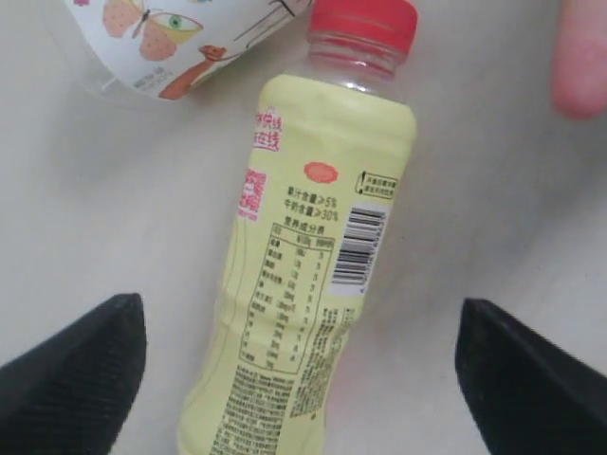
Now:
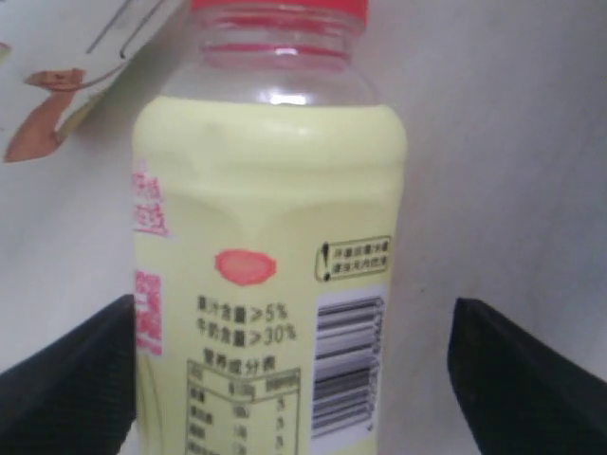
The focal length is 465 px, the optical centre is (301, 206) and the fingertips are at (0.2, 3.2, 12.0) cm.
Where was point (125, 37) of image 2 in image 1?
[254, 36]
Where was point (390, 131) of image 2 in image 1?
[409, 120]
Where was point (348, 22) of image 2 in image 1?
[397, 54]
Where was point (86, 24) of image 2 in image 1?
[243, 23]
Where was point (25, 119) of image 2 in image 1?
[184, 72]
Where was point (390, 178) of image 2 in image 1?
[405, 147]
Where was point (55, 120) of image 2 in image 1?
[194, 78]
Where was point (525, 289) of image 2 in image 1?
[467, 249]
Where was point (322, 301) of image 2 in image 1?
[355, 205]
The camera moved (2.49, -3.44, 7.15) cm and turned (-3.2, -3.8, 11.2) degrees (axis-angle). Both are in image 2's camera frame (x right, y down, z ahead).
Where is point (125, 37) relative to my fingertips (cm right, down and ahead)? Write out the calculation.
Match in image 1: (254, 36)
Lens distortion: small
Without the rotation = (254, 36) rotated by (3.2, 3.8, -11.2) degrees = (249, 17)
Parallax in x = 249 − 125 = 124 px
Pixels from centre = 249 − 301 = -52 px
Depth = (focal length × move right − pixels from centre × move ahead) / parallax = (465 × 2.49 − (-52) × 7.15) / 124 = (1157.85 − (-371.8)) / 124 = 1529.65 / 124 = 12.3 cm
Right of the camera = (x − centre x) × depth / focal length = (125 − 301) × 12.3 / 465 = -4.7 cm
Down from the camera = (y − centre y) × depth / focal length = (37 − 206) × 12.3 / 465 = -4.5 cm
Offset = (right, down, depth) − fingertips = (-4.7, -4.5, 12.3) − (0.2, 3.2, 12.0) = (-4.9, -7.7, 0.3) cm
Between the fingers? no
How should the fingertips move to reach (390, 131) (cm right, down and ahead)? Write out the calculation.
Match in image 1: (409, 120)
Lens distortion: small
Without the rotation = (409, 120) rotated by (3.2, 3.8, -11.2) degrees = (421, 68)
Parallax in y = 68 − 131 = -63 px
Pixels from centre = 68 − 206 = -138 px
Depth = (focal length × move down − pixels from centre × move ahead) / parallax = (465 × (-3.44) − (-138) × 7.15) / (-63) = (-1599.6 − (-986.7)) / (-63) = -612.9 / (-63) = 9.7 cm
Right of the camera = (x − centre x) × depth / focal length = (390 − 301) × 9.7 / 465 = 1.9 cm
Down from the camera = (y − centre y) × depth / focal length = (131 − 206) × 9.7 / 465 = -1.6 cm
Offset = (right, down, depth) − fingertips = (1.9, -1.6, 9.7) − (0.2, 3.2, 12.0) = (1.7, -4.8, -2.3) cm
Between the fingers? no
